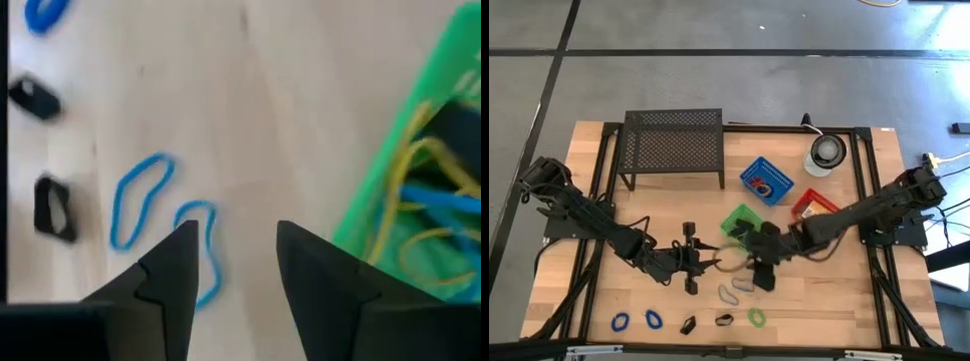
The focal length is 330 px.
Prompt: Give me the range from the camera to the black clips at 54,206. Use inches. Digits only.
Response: 9.3

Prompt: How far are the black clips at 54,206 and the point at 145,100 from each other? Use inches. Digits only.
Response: 4.2

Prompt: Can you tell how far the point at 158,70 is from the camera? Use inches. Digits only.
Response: 10.0

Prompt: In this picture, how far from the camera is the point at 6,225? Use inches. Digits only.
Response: 10.0

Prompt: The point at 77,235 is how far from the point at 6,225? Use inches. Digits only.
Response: 2.9

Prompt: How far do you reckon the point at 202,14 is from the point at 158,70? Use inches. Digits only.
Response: 2.2

